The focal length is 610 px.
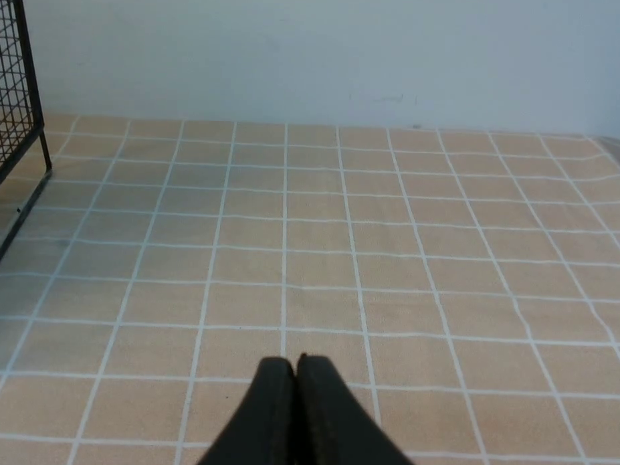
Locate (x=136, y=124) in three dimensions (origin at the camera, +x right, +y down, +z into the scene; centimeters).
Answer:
(-16.7, -10.4, 57.8)

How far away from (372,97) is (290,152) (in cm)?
10.5

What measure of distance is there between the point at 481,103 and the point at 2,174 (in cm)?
42.9

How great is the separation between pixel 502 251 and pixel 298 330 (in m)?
0.172

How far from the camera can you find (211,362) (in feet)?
1.091

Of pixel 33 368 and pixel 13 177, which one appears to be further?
pixel 13 177

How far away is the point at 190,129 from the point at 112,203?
0.145 m

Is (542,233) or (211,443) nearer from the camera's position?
(211,443)

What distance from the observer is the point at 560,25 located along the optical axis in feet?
1.832

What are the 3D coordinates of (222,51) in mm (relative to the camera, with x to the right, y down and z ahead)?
(-80, -165, 556)

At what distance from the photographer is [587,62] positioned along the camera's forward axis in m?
0.579

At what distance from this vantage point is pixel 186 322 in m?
0.358

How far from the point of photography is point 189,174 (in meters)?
0.504

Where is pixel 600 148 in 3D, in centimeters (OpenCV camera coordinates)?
(27.3, -7.9, 59.5)

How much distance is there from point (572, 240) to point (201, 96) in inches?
13.69

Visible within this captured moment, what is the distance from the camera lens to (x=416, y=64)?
573 millimetres

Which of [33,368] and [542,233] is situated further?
[542,233]

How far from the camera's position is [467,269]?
42.0 centimetres

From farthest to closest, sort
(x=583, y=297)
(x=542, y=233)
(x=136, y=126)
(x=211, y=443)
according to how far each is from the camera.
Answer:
(x=136, y=126)
(x=542, y=233)
(x=583, y=297)
(x=211, y=443)

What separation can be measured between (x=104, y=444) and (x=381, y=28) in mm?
422

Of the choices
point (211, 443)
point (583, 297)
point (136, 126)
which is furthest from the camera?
point (136, 126)

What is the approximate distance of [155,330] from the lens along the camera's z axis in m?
0.350

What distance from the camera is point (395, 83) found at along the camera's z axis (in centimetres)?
58.2
